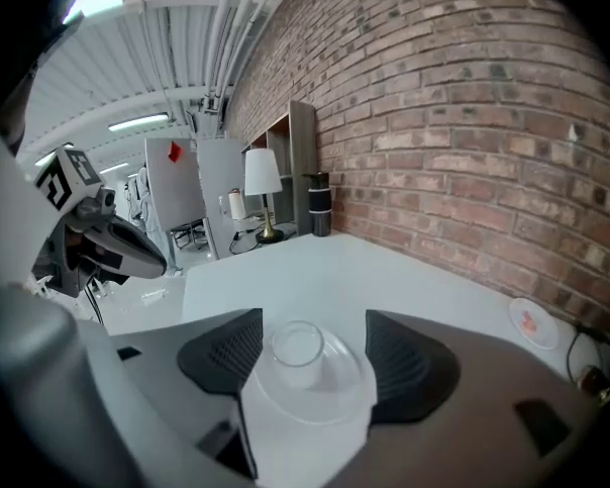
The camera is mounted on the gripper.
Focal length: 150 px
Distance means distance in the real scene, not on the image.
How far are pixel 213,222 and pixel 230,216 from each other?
My estimate is 0.522 m.
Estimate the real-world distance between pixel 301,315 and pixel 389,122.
About 0.562 m, straight-line.
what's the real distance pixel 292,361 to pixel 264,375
Looks like 0.045 m.
